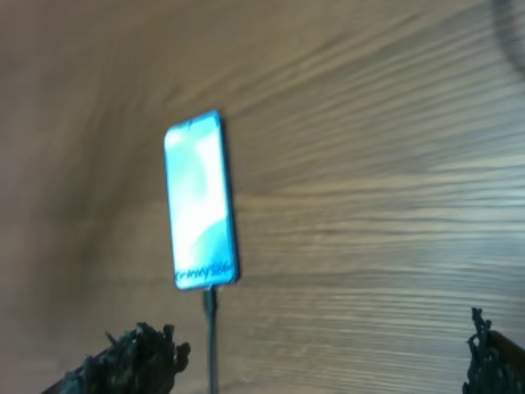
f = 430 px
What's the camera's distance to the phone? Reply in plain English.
Looking through the camera, the phone is about 40.9 cm away.
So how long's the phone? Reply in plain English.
The length of the phone is about 16.0 cm.
